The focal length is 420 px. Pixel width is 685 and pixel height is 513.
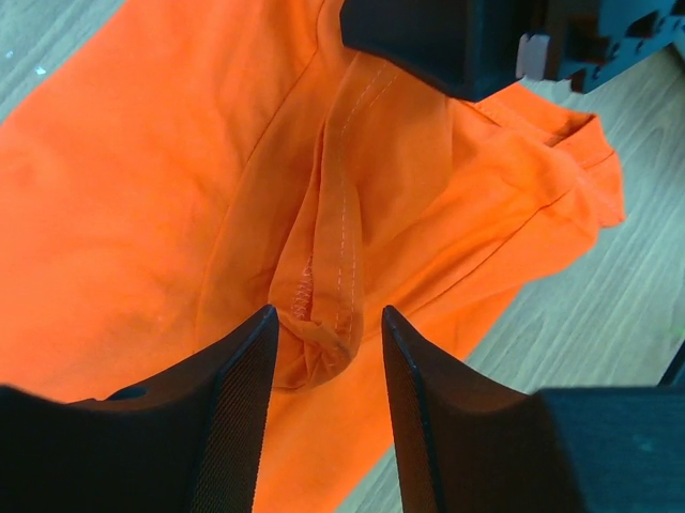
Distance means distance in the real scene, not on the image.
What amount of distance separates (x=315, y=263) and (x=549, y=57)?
0.109 m

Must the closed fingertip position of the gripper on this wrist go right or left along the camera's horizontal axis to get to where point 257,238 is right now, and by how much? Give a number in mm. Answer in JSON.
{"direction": "left", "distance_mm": 31}

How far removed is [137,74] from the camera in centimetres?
16.4

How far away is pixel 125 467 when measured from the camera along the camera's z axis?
0.055 m

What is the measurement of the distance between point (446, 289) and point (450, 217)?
0.119ft

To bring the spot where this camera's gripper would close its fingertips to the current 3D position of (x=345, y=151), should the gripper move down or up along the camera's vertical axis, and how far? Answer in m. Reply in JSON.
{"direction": "up", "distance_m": 0.065}

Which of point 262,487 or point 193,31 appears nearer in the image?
point 193,31

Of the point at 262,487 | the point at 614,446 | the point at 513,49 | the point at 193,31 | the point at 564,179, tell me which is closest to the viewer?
the point at 614,446

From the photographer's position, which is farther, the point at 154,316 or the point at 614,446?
the point at 154,316

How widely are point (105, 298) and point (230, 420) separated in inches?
3.94

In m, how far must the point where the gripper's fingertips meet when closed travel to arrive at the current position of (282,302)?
0.032

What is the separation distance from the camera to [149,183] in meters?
0.163

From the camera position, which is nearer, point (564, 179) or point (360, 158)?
point (360, 158)

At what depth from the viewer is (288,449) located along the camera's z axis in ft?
0.650

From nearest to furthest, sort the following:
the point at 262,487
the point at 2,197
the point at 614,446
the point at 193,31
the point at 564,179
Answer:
the point at 614,446 < the point at 2,197 < the point at 193,31 < the point at 262,487 < the point at 564,179

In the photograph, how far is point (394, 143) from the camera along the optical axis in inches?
6.88

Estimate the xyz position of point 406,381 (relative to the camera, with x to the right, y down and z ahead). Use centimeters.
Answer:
(1.4, 2.7, 9.4)

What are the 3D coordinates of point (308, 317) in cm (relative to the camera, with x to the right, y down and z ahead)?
(-1.5, 2.3, 17.1)

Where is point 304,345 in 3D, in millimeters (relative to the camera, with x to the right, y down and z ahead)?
(-17, 35, 175)

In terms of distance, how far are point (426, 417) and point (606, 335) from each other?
0.821ft

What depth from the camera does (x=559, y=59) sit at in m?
0.083

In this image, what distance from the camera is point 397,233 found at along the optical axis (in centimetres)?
19.7

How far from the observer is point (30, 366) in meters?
0.160

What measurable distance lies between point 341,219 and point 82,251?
10.0 cm

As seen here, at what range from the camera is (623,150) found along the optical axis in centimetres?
26.1

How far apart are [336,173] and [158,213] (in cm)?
7.3

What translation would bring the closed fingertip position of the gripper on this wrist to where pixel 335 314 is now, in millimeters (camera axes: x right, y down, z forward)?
(2, 2, 18)
